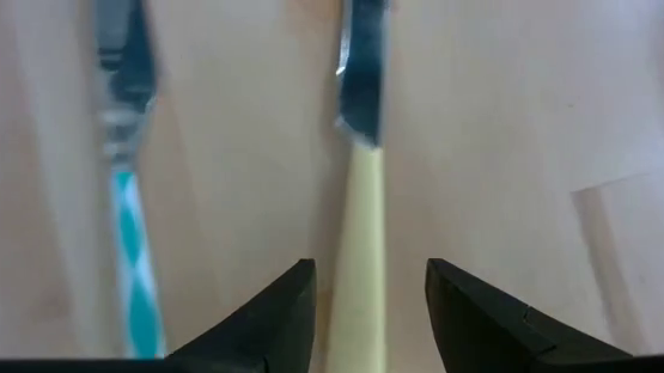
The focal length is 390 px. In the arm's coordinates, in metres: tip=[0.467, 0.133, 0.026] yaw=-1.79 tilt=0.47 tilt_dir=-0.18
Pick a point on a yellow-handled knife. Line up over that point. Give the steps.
Yellow-handled knife: pixel (364, 227)
Going straight down, the gripper lands at: (375, 273)
Error right in the picture ≈ -0.003 m
Error up in the picture ≈ 0.015 m
Picture right, in the arm's axes = (cos(yaw), sin(yaw)) = (cos(-1.79), sin(-1.79)) = (-0.217, -0.976)
Picture up, in the arm's axes = (-sin(yaw), cos(yaw)) = (0.976, -0.217)
Move = error right · picture right + error up · picture up = -0.003 · (-0.217, -0.976) + 0.015 · (0.976, -0.217) = (0.015, 0.000) m
Goal = tip + move = (0.467, 0.133) + (0.015, 0.000) = (0.482, 0.133) m
Length of the move = √(0.015² + 0.000²) = 0.015 m
Lined up already (within 0.02 m)? 0.015 < 0.02, so yes
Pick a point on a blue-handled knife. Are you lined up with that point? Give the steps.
Blue-handled knife: pixel (134, 258)
Going straight down, the gripper lands at: (375, 273)
Error right in the picture ≈ -0.078 m
Error up in the picture ≈ 0.004 m
Picture right, in the arm's axes = (cos(yaw), sin(yaw)) = (cos(-1.79), sin(-1.79)) = (-0.217, -0.976)
Picture up, in the arm's axes = (-sin(yaw), cos(yaw)) = (0.976, -0.217)
Move = error right · picture right + error up · picture up = -0.078 · (-0.217, -0.976) + 0.004 · (0.976, -0.217) = (0.021, 0.075) m
Goal = tip + move = (0.467, 0.133) + (0.021, 0.075) = (0.488, 0.208) m
Length of the move = √(0.021² + 0.075²) = 0.078 m
Lined up (within 0.02 m)? 0.078 ≥ 0.02, so no
